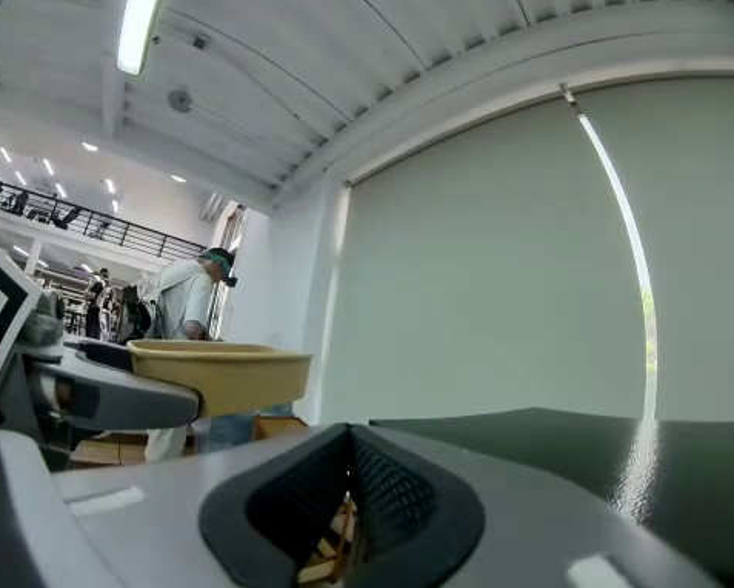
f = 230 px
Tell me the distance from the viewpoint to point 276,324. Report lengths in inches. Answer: 72.6 inches
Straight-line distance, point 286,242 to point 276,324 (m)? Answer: 0.779 metres
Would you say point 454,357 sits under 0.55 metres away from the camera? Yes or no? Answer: no
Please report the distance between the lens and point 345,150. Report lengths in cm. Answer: 177.8 centimetres
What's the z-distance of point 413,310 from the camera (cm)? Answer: 127.2 centimetres
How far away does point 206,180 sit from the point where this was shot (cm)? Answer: 198.5 centimetres
